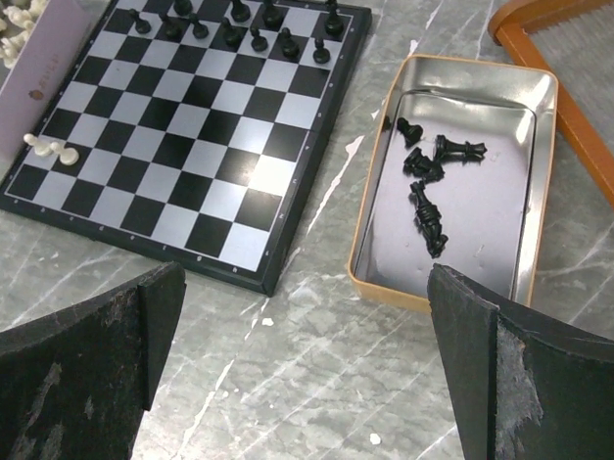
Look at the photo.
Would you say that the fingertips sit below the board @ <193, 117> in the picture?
yes
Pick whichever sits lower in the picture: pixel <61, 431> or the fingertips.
pixel <61, 431>
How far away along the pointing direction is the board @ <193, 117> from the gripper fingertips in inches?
9.4 inches
